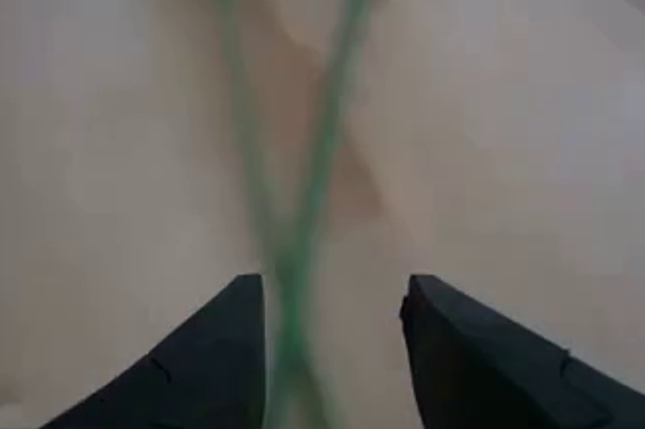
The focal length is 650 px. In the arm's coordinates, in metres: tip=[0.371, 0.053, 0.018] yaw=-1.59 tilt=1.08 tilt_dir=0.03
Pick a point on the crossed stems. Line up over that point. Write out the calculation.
Crossed stems: pixel (293, 291)
Where the gripper would land: (345, 379)
Offset right in the picture ≈ -0.010 m
Offset up in the picture ≈ 0.021 m
Picture right, in the arm's axes = (cos(yaw), sin(yaw)) = (cos(-1.59), sin(-1.59)) = (-0.019, -1.000)
Picture up, in the arm's axes = (-sin(yaw), cos(yaw)) = (1.000, -0.019)
Move = offset right × picture right + offset up × picture up = -0.010 × (-0.019, -1.000) + 0.021 × (1.000, -0.019) = (0.021, 0.010) m
Target = tip + move = (0.371, 0.053) + (0.021, 0.010) = (0.392, 0.063) m
Length of the move = √(0.021² + 0.010²) = 0.023 m
Lined up already (within 0.02 m)? 0.023 ≥ 0.02, so no
